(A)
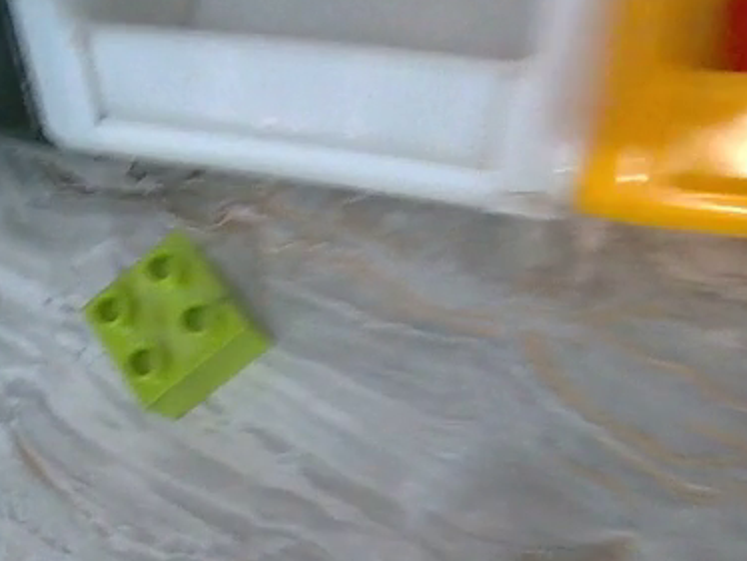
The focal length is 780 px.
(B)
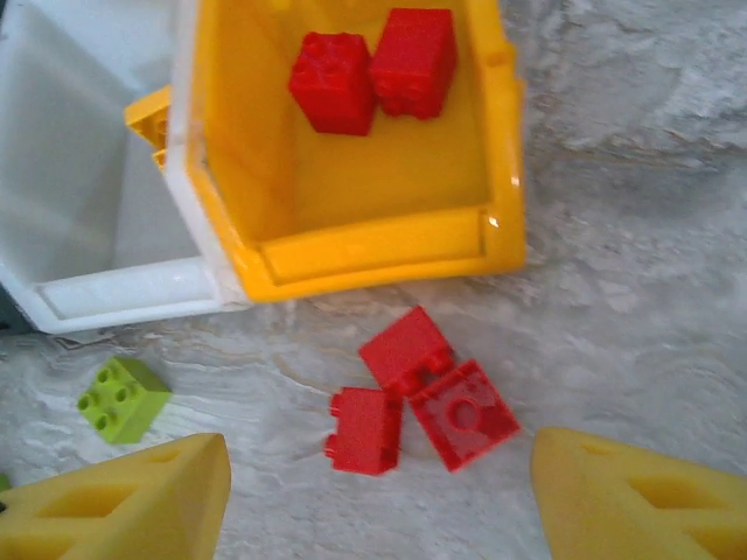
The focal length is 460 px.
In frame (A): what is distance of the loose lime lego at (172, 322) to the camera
18.1cm.
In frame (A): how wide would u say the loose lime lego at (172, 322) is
About 3.2cm, judging by the image.
